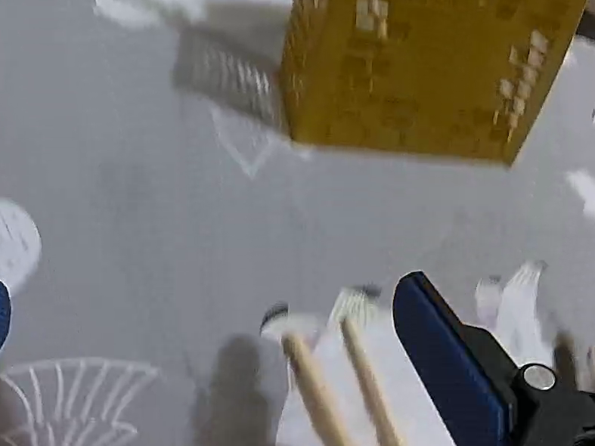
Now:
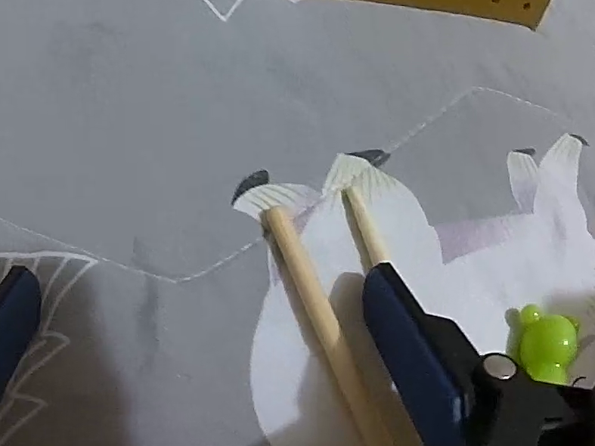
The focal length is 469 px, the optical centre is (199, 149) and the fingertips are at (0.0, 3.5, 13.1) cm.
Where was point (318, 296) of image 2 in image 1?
[326, 400]
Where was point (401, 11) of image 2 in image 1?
[395, 160]
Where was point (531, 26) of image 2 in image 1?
[505, 166]
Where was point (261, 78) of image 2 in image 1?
[281, 225]
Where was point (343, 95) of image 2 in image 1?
[346, 239]
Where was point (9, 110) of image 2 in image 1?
[69, 241]
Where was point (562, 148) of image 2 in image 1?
[524, 274]
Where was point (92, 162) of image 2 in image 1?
[147, 292]
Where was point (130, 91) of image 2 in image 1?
[175, 233]
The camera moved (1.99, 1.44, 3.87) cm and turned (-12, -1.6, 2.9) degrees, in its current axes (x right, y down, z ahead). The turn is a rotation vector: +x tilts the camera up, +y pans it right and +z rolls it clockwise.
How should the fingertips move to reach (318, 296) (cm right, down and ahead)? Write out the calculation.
Match in image 1: (326, 400)
Lens distortion: too large to triangulate
Estimated depth ≈ 11.6 cm
Right of the camera ≈ 3.1 cm
Down from the camera ≈ 3.8 cm
From the fingertips = (right, down, depth) - fingertips = (3.1, 3.8, 11.6) - (0.0, 3.5, 13.1) = (3.1, 0.3, -1.5) cm
Between the fingers? maybe
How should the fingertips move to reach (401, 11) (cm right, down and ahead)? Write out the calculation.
Match in image 1: (395, 160)
Lens distortion: too large to triangulate
Estimated depth ≈ 19.5 cm
Right of the camera ≈ 9.3 cm
Down from the camera ≈ -6.4 cm
From the fingertips = (right, down, depth) - fingertips = (9.3, -6.4, 19.5) - (0.0, 3.5, 13.1) = (9.3, -9.9, 6.4) cm
Between the fingers? no
